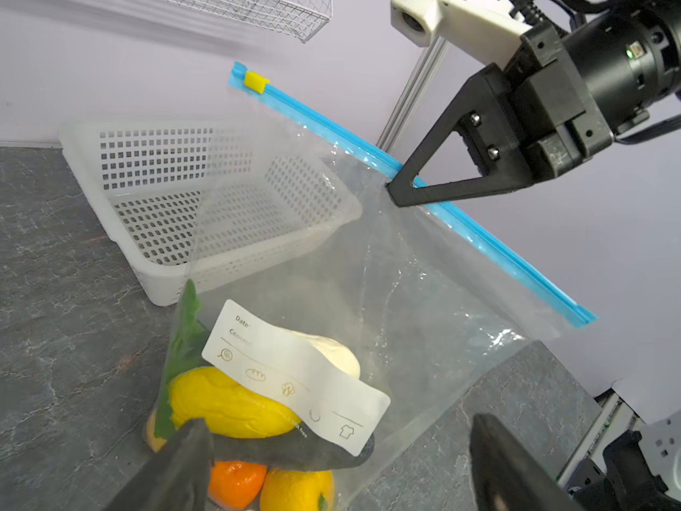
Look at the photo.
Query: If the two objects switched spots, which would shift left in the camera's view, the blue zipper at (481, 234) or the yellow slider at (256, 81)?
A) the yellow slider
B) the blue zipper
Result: B
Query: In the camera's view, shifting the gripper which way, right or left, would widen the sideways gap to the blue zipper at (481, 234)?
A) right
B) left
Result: B
